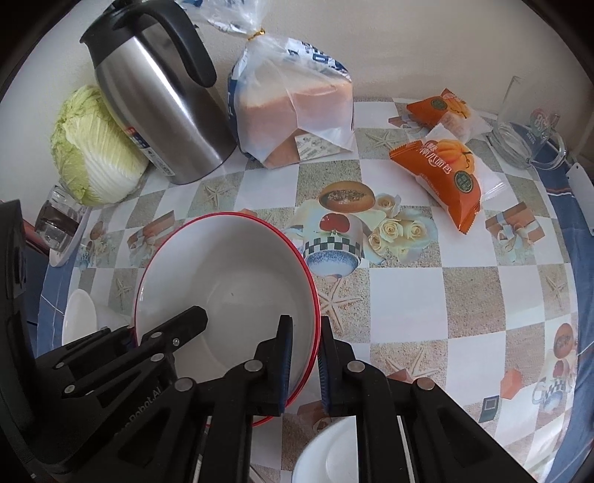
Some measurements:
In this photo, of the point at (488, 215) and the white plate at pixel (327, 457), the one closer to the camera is the white plate at pixel (327, 457).
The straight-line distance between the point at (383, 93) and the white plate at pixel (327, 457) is 0.435 metres.
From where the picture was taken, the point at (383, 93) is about 0.261 metres away.
